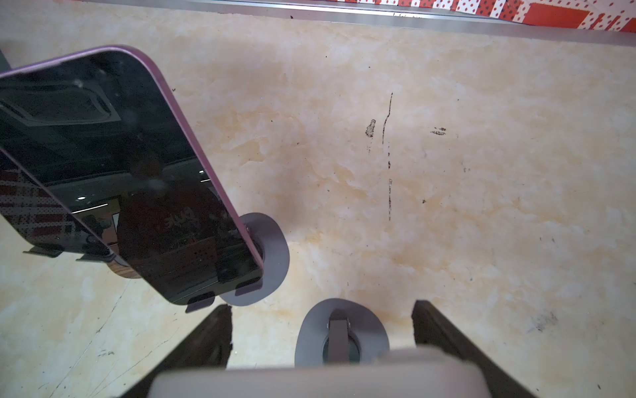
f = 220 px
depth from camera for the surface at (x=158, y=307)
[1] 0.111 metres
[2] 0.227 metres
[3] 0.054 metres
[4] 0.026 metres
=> 2
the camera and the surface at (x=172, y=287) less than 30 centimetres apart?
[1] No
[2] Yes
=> 2
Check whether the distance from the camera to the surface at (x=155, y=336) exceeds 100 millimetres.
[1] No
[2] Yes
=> 2
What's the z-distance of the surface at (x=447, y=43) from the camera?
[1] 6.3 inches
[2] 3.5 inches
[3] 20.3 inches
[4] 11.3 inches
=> 4
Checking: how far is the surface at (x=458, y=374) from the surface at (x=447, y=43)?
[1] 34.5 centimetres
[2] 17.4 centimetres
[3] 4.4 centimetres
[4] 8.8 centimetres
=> 1
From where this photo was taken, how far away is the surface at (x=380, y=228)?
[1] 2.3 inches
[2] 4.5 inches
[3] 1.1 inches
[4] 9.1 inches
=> 4
